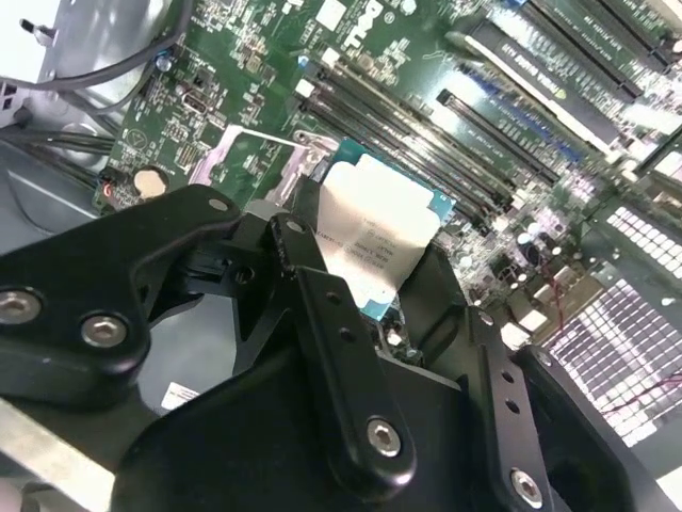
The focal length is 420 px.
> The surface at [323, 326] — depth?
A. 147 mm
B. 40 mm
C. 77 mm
C
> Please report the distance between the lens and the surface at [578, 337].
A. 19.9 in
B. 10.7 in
B
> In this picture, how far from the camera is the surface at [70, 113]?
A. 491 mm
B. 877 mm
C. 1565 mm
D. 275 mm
D
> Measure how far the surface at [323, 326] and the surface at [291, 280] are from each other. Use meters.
0.017 m
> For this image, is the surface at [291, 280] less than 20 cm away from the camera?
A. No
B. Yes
B
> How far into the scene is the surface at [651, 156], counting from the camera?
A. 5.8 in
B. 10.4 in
B
